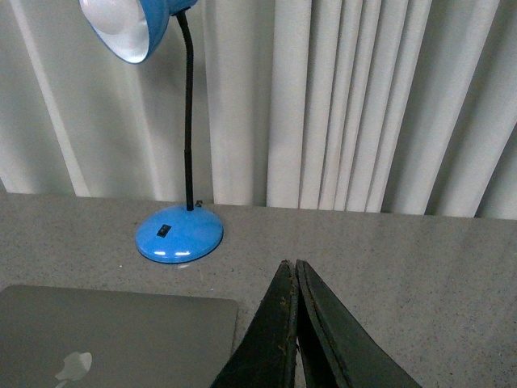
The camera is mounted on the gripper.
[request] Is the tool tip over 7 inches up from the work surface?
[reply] Yes
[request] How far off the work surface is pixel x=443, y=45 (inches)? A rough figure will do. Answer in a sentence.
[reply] It's 11 inches up.
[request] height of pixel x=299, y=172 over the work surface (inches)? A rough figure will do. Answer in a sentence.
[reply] It's 3 inches up.
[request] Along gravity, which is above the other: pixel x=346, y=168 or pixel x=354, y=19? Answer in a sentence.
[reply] Pixel x=354, y=19 is higher.
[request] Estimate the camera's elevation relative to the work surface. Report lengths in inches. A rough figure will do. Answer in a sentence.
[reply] The camera is at 13 inches.
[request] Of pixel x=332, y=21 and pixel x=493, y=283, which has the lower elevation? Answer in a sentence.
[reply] Pixel x=493, y=283 is lower.
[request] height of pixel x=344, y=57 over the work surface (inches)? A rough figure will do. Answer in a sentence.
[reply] Its height is 11 inches.
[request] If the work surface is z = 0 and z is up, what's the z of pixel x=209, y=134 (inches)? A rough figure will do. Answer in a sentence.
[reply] Its height is 5 inches.
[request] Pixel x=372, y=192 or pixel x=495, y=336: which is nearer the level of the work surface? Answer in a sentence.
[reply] It's pixel x=495, y=336.
